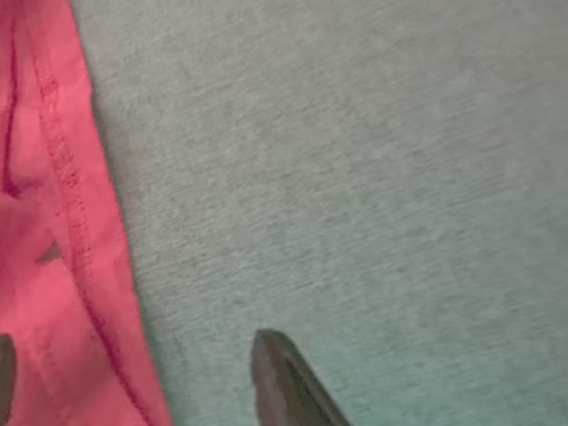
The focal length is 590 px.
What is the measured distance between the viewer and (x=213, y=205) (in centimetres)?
16.5

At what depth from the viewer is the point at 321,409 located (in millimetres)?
87

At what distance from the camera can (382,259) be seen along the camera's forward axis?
0.156 meters

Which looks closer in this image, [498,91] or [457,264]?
[457,264]

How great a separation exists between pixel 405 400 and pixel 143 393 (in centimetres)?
6.0

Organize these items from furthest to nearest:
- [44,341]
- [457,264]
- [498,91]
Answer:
[498,91] → [457,264] → [44,341]

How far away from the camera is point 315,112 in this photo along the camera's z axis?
0.588ft

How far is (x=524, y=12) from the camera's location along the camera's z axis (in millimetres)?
194

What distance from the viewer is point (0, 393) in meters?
0.085

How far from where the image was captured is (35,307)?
5.38 inches

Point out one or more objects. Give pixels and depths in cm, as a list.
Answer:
- hem [88, 304]: 14.6 cm

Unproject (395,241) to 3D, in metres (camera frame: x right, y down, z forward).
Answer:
(0.027, 0.008, 0.158)

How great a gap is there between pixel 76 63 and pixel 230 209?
7.8cm

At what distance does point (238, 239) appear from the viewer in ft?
0.524

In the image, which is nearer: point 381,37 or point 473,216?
point 473,216

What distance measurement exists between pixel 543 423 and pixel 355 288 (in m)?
0.048

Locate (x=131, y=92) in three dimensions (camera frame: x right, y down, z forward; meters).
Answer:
(-0.048, -0.039, 0.188)

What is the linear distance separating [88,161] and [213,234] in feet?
0.146
